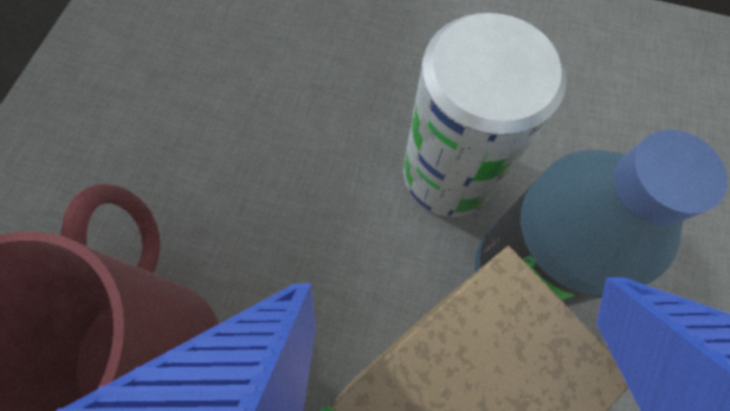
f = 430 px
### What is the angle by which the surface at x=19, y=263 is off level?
90 deg.

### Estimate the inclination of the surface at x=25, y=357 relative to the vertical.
0 deg.

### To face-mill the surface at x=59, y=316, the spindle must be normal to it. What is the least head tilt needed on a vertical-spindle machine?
90 deg.

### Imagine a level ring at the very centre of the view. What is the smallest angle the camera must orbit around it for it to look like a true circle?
20 deg.

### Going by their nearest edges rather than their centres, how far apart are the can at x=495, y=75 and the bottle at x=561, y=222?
1.6 centimeters.

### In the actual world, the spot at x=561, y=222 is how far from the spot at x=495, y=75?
7.1 centimeters.

